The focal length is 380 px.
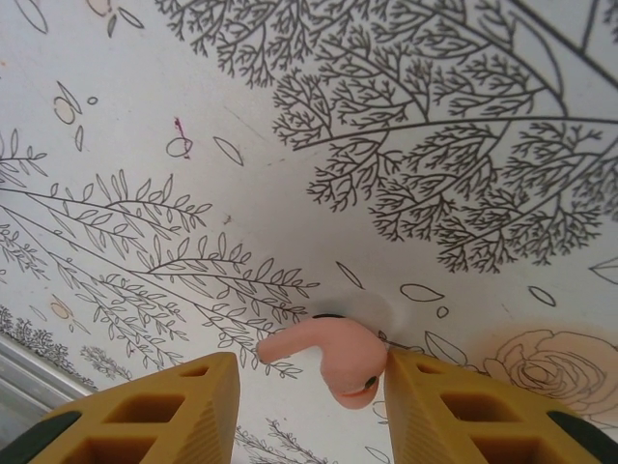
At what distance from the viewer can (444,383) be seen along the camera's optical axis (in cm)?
7.4

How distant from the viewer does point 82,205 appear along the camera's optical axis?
0.334 feet

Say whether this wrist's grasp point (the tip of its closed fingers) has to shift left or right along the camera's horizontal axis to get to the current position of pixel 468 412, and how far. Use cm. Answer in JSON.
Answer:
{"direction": "right", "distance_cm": 3.0}

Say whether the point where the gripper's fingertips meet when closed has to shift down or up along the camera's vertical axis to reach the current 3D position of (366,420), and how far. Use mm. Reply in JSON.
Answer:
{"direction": "down", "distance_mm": 21}

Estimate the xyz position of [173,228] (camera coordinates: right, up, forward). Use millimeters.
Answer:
(-34, 1, 95)

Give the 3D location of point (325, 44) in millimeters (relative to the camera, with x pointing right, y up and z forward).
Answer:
(3, 30, 61)

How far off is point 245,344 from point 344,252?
0.157 feet

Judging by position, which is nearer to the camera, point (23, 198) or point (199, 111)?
point (199, 111)

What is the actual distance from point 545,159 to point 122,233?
9.8 cm

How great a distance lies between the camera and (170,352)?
126mm

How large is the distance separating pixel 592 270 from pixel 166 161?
0.086 m

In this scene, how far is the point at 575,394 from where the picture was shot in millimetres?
80

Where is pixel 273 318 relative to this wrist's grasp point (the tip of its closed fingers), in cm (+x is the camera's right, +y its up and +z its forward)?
(-1.0, 1.1, 0.6)

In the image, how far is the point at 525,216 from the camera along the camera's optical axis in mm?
64

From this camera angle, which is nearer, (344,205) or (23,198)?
(344,205)

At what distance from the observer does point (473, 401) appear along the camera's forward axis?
72 mm

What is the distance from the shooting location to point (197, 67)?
7.0 cm

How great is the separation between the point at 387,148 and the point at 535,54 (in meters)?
0.025

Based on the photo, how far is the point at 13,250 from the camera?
0.414ft

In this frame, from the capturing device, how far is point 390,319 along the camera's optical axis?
0.086 meters

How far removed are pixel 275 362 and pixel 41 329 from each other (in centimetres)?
10.6

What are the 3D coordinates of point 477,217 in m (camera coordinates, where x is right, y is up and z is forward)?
(0.030, 0.002, 0.067)

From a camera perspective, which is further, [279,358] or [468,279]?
[279,358]

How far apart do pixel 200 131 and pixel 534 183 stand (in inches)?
2.44

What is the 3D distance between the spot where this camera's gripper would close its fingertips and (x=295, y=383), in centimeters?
2.1
